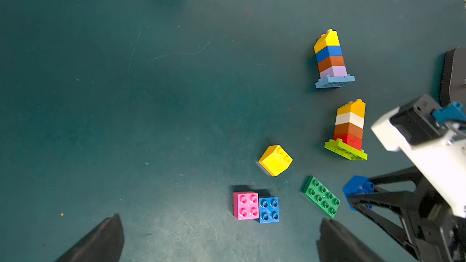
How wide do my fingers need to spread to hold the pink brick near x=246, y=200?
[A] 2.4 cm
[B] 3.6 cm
B
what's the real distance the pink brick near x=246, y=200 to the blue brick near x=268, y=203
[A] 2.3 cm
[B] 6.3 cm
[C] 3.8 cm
C
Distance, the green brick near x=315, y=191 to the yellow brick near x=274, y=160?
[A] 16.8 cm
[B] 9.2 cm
B
